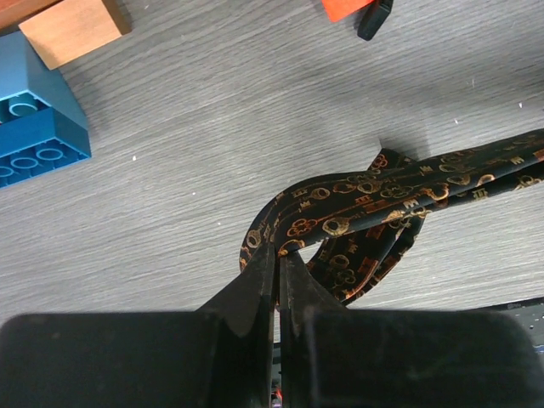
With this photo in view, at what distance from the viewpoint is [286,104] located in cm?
21.7

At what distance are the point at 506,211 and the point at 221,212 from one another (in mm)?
198

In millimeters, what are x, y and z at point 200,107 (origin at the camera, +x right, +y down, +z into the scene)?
(-43, -58, 223)

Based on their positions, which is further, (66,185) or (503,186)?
(66,185)

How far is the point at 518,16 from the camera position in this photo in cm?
17.9

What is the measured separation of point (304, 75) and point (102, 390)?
0.654ft

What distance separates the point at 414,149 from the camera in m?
0.23

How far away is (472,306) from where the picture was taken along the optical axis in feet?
0.99

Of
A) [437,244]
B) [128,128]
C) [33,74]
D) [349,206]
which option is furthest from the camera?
[437,244]

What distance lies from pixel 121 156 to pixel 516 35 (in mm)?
242

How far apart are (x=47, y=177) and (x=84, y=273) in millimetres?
97

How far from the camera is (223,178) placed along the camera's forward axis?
25.1 centimetres

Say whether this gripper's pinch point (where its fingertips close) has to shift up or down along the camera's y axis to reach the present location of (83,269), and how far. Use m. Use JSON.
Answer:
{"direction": "down", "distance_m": 0.037}

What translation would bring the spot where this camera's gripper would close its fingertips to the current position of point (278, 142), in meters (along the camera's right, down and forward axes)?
(0.003, -0.057, 0.082)

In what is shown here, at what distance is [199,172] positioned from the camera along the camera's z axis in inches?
9.84

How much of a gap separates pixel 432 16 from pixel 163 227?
0.729 feet

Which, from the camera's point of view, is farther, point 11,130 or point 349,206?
point 11,130

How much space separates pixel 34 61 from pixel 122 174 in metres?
0.09

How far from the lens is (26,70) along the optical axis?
19.0 centimetres

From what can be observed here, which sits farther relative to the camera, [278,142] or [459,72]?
[278,142]

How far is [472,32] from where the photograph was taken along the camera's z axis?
7.29 inches

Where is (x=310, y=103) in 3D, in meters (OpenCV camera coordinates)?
(0.023, -0.059, 0.215)

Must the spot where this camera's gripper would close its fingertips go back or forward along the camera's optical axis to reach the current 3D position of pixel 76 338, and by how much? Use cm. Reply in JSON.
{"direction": "back", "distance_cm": 11.6}

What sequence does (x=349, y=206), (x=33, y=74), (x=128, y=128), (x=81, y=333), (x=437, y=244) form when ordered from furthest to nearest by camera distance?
(x=437, y=244) > (x=128, y=128) > (x=33, y=74) > (x=349, y=206) > (x=81, y=333)

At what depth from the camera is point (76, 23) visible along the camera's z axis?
19.0 centimetres

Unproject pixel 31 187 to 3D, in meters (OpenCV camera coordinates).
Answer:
(-0.176, -0.012, 0.272)

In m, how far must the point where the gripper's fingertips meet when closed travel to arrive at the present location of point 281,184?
0.10
